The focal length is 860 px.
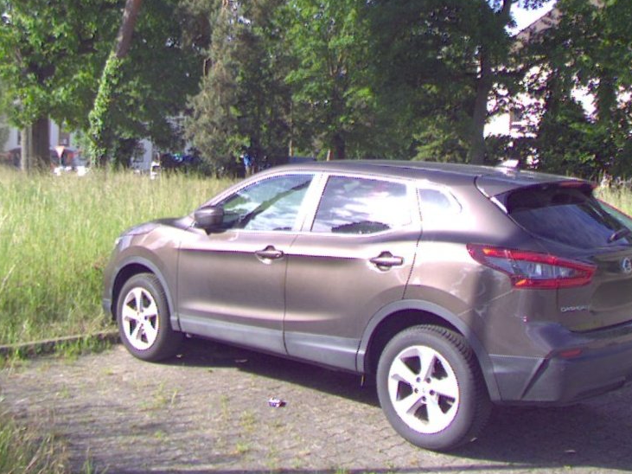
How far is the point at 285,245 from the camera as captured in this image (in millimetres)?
5657

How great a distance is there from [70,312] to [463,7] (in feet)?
89.6

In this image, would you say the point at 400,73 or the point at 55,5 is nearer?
the point at 55,5

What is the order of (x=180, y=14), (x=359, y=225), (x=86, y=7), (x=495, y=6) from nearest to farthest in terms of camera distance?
(x=359, y=225) < (x=180, y=14) < (x=86, y=7) < (x=495, y=6)

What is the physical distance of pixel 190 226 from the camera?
637cm

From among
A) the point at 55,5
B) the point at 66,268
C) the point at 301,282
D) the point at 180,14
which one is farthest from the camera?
the point at 55,5

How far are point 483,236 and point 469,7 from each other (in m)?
28.8

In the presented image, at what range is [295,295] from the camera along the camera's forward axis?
223 inches

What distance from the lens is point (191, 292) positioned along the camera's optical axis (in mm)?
6356

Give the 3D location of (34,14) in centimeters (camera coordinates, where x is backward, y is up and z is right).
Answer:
(-2916, 760, -999)

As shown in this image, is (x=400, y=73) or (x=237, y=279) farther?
(x=400, y=73)

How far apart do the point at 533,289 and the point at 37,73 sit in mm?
30090

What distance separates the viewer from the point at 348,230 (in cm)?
593

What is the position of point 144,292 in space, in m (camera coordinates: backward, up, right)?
(-6.62, -0.42, -1.34)

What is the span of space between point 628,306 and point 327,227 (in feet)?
6.06

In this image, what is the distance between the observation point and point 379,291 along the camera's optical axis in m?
5.21

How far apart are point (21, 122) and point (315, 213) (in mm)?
28072

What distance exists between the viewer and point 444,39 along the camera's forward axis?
127ft

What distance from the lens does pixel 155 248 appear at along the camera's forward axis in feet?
21.7

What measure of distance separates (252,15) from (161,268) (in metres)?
22.9

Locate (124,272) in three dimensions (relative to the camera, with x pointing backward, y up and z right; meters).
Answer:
(-6.97, -0.28, -1.59)

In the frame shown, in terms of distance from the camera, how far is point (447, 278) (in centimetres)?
490

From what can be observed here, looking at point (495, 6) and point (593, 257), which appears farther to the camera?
point (495, 6)
